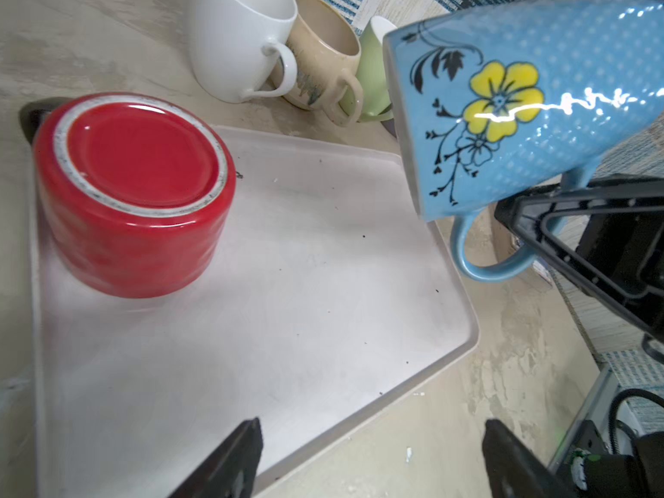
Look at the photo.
**Question:** To push the glossy red ceramic mug near <135, 167> off the farther of the photo's left and right edges, which side of it do I poke, right or left?
**Answer:** left

**Question:** To grab the glossy red ceramic mug near <135, 167> from the side while staying clear of the blue mug near <522, 86>, approach from its left or right side, camera's view?
**Answer:** left

**Question:** With col = 1 - int(2 * x / width), which index would the blue mug near <522, 86> get, column 1 or column 0?
**Answer:** column 0

